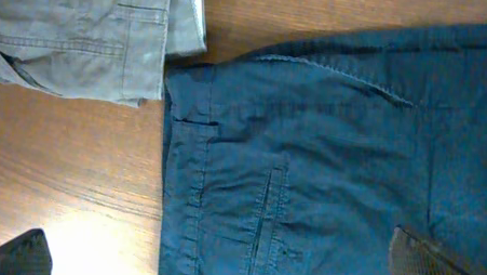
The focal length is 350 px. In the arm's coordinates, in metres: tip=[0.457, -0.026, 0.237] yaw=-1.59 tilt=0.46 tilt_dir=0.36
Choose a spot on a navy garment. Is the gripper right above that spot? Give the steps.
Navy garment: at (349, 135)
Spot straight below the gripper: (267, 152)
Error right in the picture ~ 0.072 m
Error up in the picture ~ 0.017 m
Picture right, in the arm's axes = (cos(yaw), sin(yaw)) = (cos(-1.59), sin(-1.59)) = (-0.019, -1.000)
Picture up, in the arm's axes = (-sin(yaw), cos(yaw)) = (1.000, -0.019)
Move = error right * picture right + error up * picture up = 0.072 * (-0.019, -1.000) + 0.017 * (1.000, -0.019) = (0.016, -0.072) m
Target = tip + move = (0.457, -0.026) + (0.016, -0.072) = (0.473, -0.098) m
Distance to move = sqrt(0.016**2 + (-0.072)**2) = 0.074 m
Lined up (within 0.02 m)? 0.074 >= 0.02, so no
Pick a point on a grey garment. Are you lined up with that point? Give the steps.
Grey garment: at (64, 22)
Spot straight below the gripper: (267, 152)
Error right in the picture ~ -0.189 m
Error up in the picture ~ 0.119 m
Picture right, in the arm's axes = (cos(yaw), sin(yaw)) = (cos(-1.59), sin(-1.59)) = (-0.019, -1.000)
Picture up, in the arm's axes = (-sin(yaw), cos(yaw)) = (1.000, -0.019)
Move = error right * picture right + error up * picture up = -0.189 * (-0.019, -1.000) + 0.119 * (1.000, -0.019) = (0.123, 0.187) m
Target = tip + move = (0.457, -0.026) + (0.123, 0.187) = (0.580, 0.161) m
Distance to move = sqrt(0.123**2 + 0.187**2) = 0.224 m
Lined up (within 0.02 m)? 0.224 >= 0.02, so no
